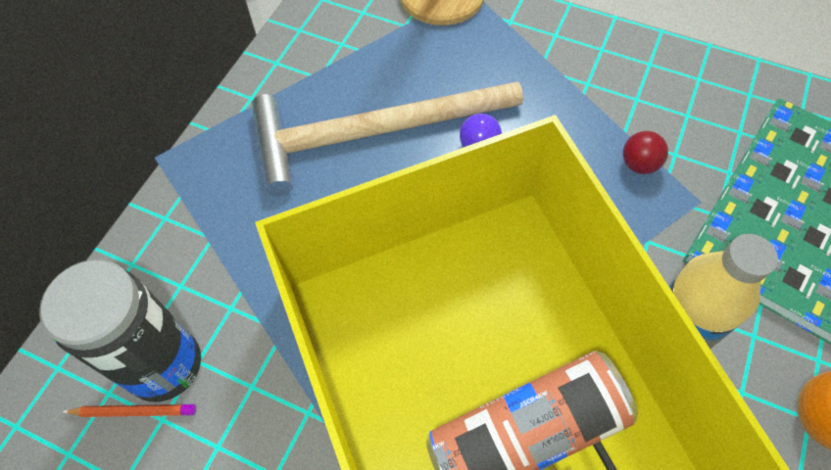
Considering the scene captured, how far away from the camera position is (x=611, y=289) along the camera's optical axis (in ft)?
1.802

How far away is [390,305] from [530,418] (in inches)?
8.14

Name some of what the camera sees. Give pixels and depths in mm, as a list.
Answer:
- pencil (133, 410): 543 mm

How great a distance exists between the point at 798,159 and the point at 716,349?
0.223 m

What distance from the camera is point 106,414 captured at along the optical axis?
0.543m

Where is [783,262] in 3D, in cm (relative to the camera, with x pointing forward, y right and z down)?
(59.1, 33.5, 2.5)

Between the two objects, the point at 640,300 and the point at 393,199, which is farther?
the point at 393,199

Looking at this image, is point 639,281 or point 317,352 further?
point 317,352

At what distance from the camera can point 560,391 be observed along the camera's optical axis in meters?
0.418

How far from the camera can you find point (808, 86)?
70.7 cm

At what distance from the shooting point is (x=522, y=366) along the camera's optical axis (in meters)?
0.561

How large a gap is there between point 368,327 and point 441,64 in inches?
12.59

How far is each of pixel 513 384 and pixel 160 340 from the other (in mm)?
287

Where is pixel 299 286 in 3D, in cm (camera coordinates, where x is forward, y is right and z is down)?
(60.0, -10.7, 4.7)

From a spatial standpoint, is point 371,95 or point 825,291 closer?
point 825,291

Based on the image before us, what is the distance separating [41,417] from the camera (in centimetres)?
55.0

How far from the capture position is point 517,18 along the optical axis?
0.761m

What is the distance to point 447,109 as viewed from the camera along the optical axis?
2.198 ft
